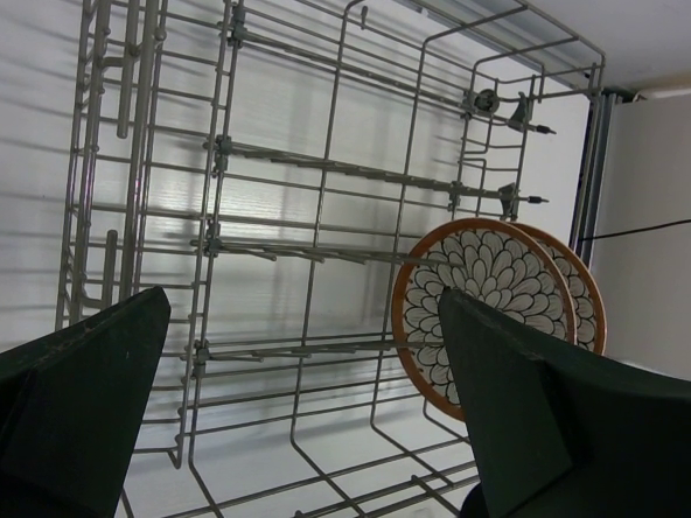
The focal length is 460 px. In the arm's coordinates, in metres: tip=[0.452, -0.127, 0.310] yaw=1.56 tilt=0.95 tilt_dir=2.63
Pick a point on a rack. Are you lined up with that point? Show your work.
Rack: pixel (175, 184)
Going straight down, the gripper lands at: (120, 240)
Gap right in the picture ≈ 0.047 m
Gap up in the picture ≈ 0.049 m
Picture right, in the arm's axes = (cos(yaw), sin(yaw)) = (cos(1.56), sin(1.56)) = (0.011, 1.000)
Picture up, in the arm's axes = (-sin(yaw), cos(yaw)) = (-1.000, 0.011)
Move = gap right * picture right + gap up * picture up = 0.047 * (0.011, 1.000) + 0.049 * (-1.000, 0.011) = (-0.048, 0.048) m
Goal = tip + move = (0.452, -0.127) + (-0.048, 0.048) = (0.404, -0.079) m
Length of the move = sqrt((-0.048)^2 + 0.048^2) = 0.068 m
Lined up (within 0.02 m)? 0.068 >= 0.02, so no
